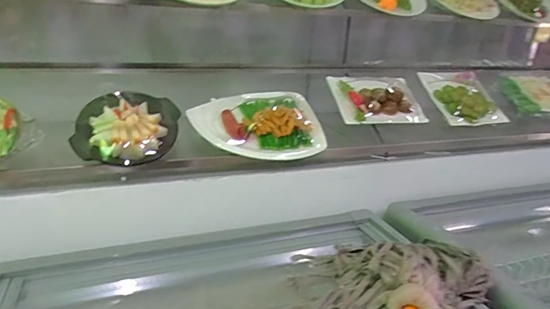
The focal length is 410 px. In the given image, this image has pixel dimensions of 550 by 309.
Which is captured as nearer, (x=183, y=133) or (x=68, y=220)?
(x=68, y=220)

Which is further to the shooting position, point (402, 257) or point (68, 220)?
point (68, 220)

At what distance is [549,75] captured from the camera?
63.26 inches

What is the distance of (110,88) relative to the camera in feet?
4.196

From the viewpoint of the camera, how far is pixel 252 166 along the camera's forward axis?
3.370 feet

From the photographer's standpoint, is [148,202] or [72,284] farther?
[148,202]

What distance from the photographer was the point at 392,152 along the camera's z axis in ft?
3.846

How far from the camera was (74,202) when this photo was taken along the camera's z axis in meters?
0.923

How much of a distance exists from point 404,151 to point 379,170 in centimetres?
9.4

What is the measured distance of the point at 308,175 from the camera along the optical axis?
3.646ft

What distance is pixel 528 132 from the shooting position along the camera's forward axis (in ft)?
4.507

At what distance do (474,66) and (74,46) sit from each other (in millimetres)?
1537

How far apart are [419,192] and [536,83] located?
65.4cm

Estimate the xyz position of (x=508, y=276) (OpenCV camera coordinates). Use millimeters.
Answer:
(789, 413, 1376)

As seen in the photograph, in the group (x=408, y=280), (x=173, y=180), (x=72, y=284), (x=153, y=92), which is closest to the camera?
(x=408, y=280)

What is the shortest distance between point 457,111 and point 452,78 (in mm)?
169

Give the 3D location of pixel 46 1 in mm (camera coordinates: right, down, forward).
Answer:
(-841, -566, 1499)

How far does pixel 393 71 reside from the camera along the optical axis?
1.395 m

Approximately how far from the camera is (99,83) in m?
1.280

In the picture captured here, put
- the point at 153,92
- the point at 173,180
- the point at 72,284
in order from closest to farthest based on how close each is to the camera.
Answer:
the point at 72,284
the point at 173,180
the point at 153,92

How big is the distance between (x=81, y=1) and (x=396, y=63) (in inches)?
45.88

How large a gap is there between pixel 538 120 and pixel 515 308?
2.833 ft

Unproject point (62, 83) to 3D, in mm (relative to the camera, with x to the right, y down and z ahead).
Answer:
(-677, -225, 1293)
